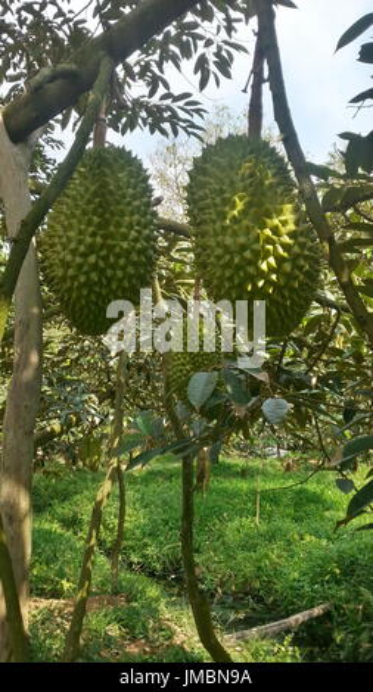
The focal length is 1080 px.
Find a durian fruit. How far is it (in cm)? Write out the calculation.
Position in the image: (252, 231)
Edge pixels: (220, 139), (288, 333)
Size in pixels = √((288 - 220)² + (333 - 139)²) = 206 px
True size ≈ 29.0 cm
Depth = focal length · true size / size in pixels = 1080 · 29.0 / 206 = 152.0 cm
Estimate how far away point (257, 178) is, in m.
1.532
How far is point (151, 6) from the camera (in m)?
1.504
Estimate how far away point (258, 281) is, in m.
1.480
